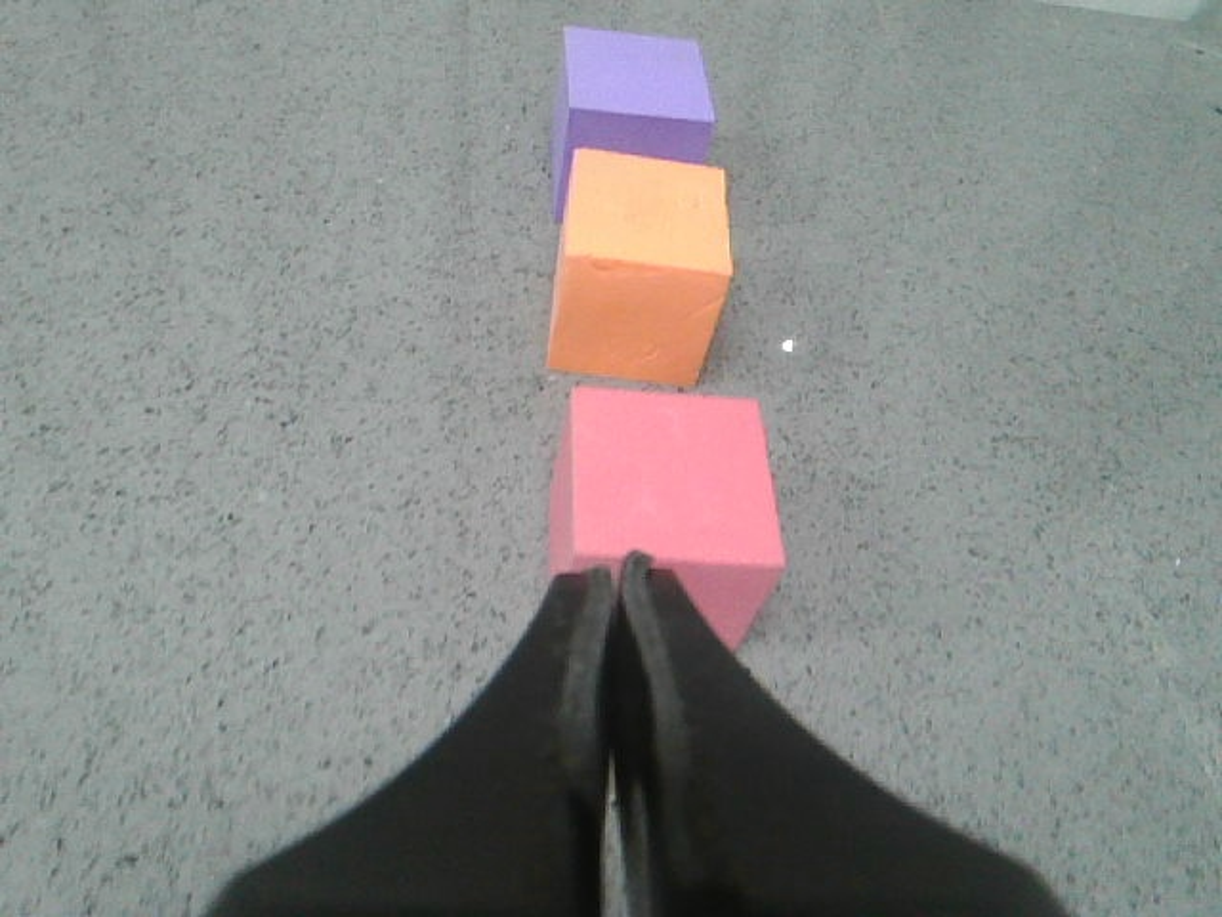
The breadth of the orange cube at [642, 262] is about 2.4in.
The longest visible dimension of the orange cube at [642, 262] is 3.3in.
